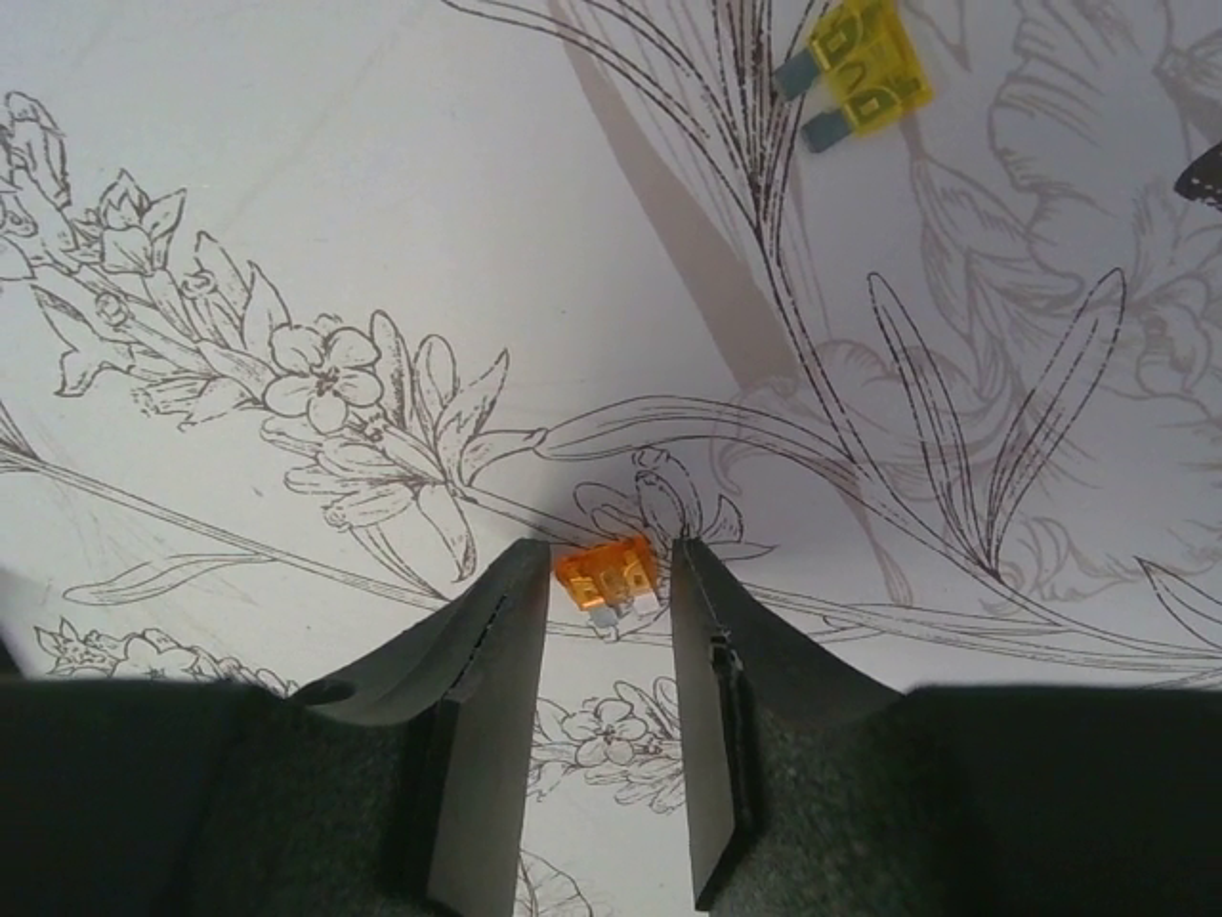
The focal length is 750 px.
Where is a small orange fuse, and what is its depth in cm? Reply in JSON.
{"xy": [604, 577], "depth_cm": 14.8}
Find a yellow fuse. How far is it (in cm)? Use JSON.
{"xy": [863, 52], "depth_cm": 11.0}
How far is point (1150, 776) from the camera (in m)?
0.032
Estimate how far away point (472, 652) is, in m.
0.087
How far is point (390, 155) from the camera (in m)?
0.118
